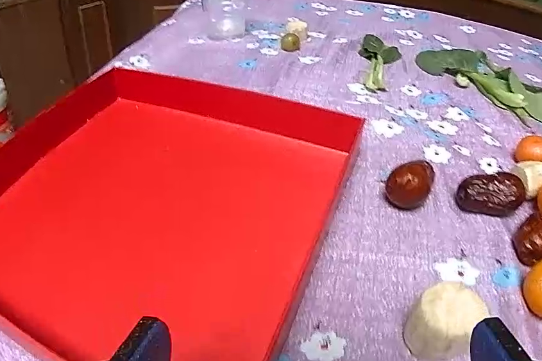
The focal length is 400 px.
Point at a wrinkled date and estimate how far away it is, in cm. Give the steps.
Position in the image: (499, 193)
Edges: (490, 174), (490, 215)
Size in pixels = 215 - 174 = 41 px
True size ≈ 2.8 cm
Distance = focal length * true size / size in pixels = 400 * 2.8 / 41 = 27.3 cm
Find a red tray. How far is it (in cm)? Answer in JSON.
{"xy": [181, 202], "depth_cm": 24.4}
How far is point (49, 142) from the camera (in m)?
0.255
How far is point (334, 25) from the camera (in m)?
0.551
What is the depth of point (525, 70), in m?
0.519
